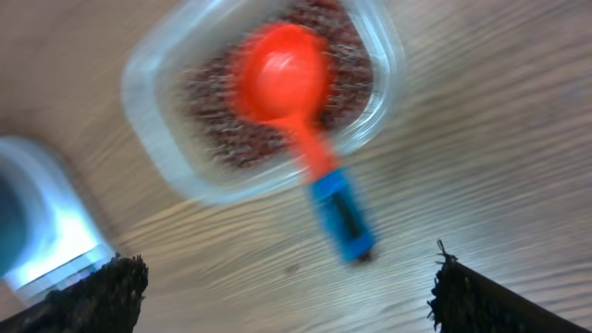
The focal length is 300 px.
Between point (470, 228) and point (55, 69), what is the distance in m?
0.418

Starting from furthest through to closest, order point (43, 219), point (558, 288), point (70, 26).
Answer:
point (43, 219)
point (70, 26)
point (558, 288)

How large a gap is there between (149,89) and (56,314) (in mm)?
257

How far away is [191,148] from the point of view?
0.937 ft

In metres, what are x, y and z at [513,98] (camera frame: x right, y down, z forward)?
(0.152, -0.046, 0.205)

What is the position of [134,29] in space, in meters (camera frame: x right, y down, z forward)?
(-0.144, -0.123, 0.269)

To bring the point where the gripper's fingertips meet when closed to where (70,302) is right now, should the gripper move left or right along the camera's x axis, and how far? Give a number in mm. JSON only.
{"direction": "left", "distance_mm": 49}

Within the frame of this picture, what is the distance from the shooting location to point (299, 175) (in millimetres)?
264

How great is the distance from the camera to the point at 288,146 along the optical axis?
0.225 m

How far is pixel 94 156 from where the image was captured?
321 mm

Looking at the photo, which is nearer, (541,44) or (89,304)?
(89,304)

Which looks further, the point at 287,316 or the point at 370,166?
the point at 287,316

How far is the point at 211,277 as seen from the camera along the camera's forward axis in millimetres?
320

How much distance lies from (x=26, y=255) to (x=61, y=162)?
100 millimetres

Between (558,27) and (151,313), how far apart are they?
1.524ft

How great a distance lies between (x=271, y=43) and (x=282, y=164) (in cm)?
10.5

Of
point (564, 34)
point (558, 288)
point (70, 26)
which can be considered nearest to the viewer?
point (564, 34)

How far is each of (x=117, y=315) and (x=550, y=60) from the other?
0.268 meters

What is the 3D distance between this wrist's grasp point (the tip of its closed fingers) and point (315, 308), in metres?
0.227

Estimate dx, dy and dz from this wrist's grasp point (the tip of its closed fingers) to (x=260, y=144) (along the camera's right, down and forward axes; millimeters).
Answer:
(-25, -50, 132)

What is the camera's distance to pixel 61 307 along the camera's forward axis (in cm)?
6.3

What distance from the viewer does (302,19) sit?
19.6 centimetres

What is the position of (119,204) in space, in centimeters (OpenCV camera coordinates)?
(-19.1, 4.4, 32.9)

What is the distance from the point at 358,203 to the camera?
0.533ft

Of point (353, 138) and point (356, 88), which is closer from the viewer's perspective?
point (356, 88)

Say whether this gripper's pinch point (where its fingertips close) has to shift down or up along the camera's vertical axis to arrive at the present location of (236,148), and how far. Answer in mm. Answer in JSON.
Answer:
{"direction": "up", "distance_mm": 48}

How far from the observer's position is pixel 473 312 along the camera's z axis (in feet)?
0.261
